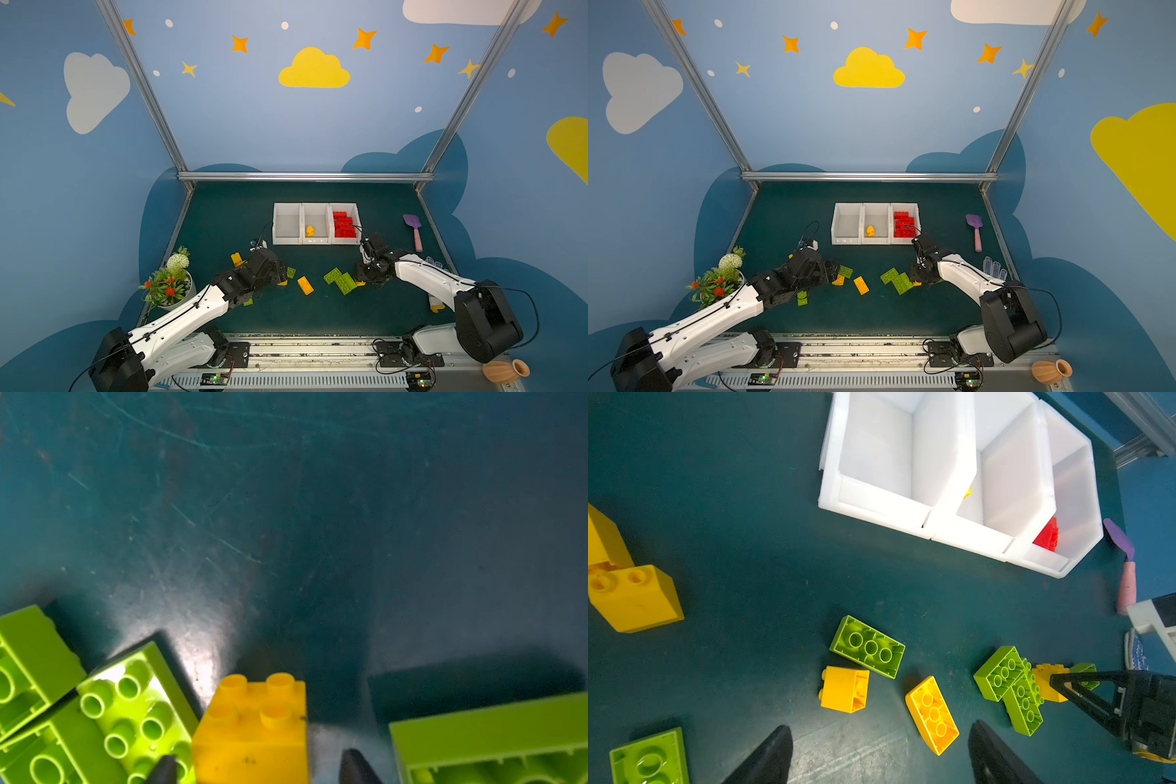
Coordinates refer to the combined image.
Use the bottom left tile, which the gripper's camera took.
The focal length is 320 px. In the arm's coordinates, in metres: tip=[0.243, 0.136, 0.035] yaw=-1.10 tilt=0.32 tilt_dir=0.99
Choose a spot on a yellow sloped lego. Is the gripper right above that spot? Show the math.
Yellow sloped lego: pixel (255, 769)
Where the gripper would land: (245, 771)
Offset right in the image ≈ 0.005 m
Offset up in the image ≈ 0.011 m
Image right, in the arm's axes = (cos(yaw), sin(yaw)) = (cos(-1.10), sin(-1.10)) = (0.454, -0.891)
Image up, in the arm's axes = (-sin(yaw), cos(yaw)) = (0.891, 0.454)
Move = offset right * image right + offset up * image up = 0.005 * (0.454, -0.891) + 0.011 * (0.891, 0.454) = (0.012, 0.001) m
Target = tip + move = (0.243, 0.136) + (0.012, 0.001) = (0.255, 0.137) m
Distance to move = sqrt(0.012^2 + 0.001^2) = 0.012 m
Lined up (within 0.02 m)? 0.012 < 0.02, so yes
